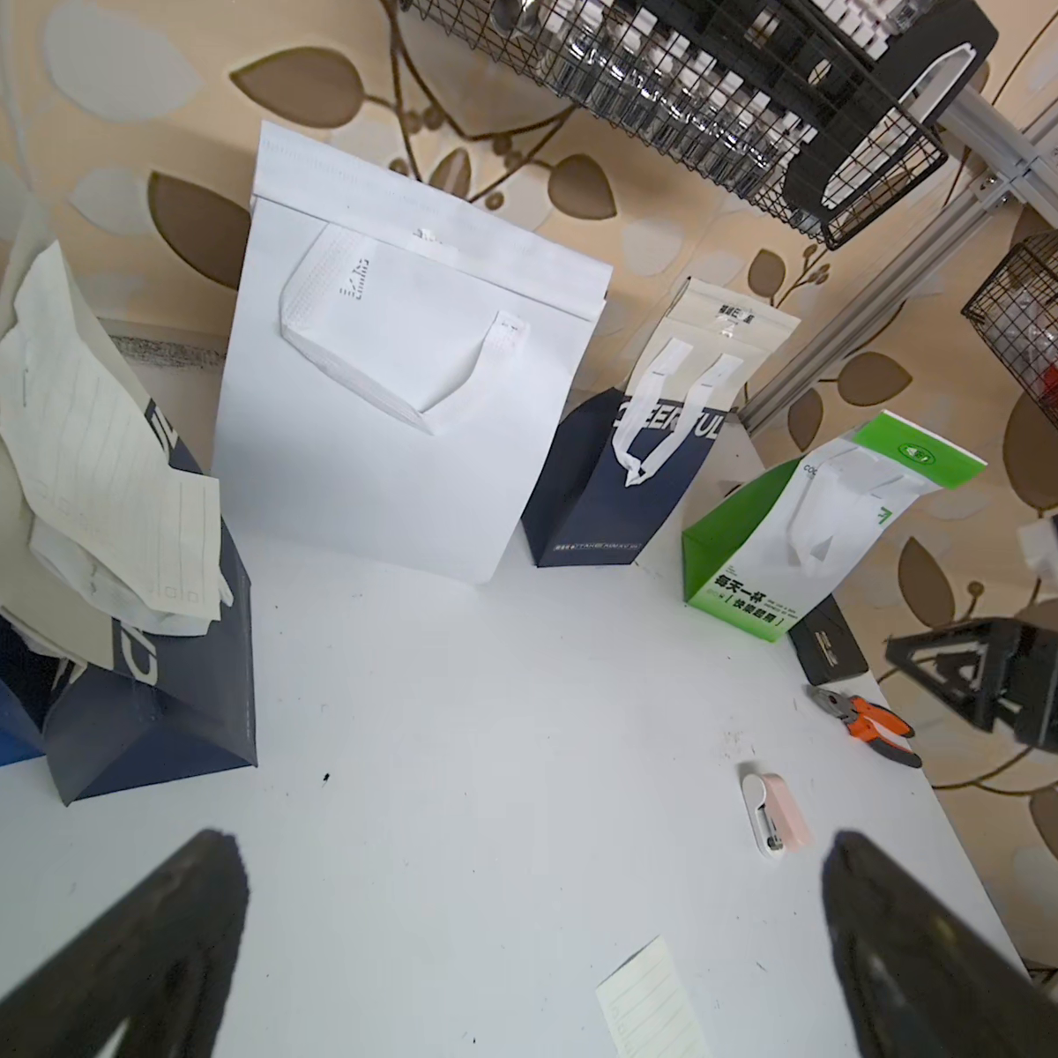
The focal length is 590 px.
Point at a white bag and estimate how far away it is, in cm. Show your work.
Pixel: (413, 317)
Edges: (307, 542), (442, 192)
Span in the image = √((442 − 307)² + (542 − 192)²) = 375 px
True span ≈ 25.4 cm
Depth = focal length × true span ÷ span in the image = 590 × 25.4 ÷ 375 = 40.0 cm
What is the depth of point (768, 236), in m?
0.66
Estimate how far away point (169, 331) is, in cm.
50.9
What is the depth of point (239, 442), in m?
0.40
